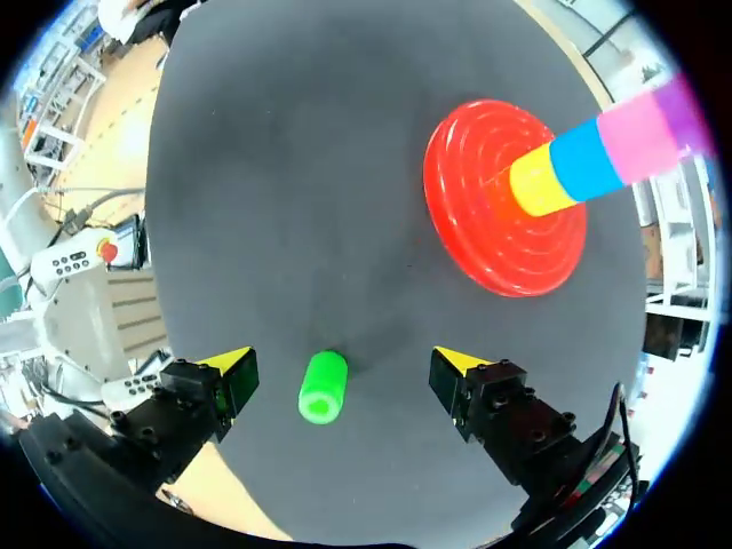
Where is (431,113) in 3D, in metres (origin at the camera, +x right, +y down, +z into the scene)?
(0.065, -0.126, 0.161)

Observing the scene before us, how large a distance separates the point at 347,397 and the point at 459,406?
11.0 centimetres

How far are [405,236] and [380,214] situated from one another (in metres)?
0.023

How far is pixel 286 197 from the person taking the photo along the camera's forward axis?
0.164 meters

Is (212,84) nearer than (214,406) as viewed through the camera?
No

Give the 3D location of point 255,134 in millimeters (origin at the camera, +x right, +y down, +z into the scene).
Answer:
(-79, -108, 164)

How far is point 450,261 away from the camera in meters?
0.160

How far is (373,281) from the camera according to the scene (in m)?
0.162

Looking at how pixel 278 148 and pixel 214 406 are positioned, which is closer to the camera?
pixel 214 406

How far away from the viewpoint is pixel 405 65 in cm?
16.2

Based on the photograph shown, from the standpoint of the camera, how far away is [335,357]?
0.156 m

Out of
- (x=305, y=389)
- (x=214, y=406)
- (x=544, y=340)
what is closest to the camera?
(x=214, y=406)

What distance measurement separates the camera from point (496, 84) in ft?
0.524

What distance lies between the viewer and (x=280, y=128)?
0.538 feet

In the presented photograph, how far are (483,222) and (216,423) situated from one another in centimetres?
17.3

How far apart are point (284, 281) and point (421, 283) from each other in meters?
0.094

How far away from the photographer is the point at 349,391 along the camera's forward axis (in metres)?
0.161
